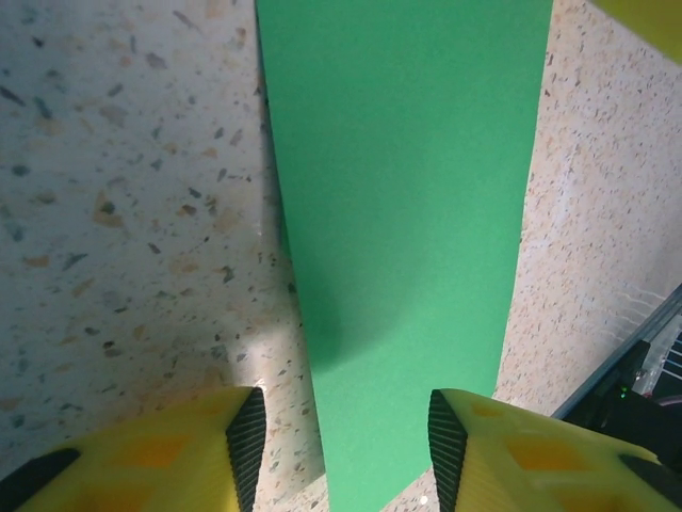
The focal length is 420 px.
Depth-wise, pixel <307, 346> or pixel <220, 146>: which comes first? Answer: Pixel <220, 146>
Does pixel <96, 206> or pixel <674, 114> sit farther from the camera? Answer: Pixel <674, 114>
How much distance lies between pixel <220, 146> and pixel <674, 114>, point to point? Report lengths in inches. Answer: About 10.5 inches
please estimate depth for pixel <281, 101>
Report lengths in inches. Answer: About 3.0 inches
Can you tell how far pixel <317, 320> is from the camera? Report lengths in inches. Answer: About 4.1 inches
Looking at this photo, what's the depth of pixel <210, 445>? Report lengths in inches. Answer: About 2.5 inches
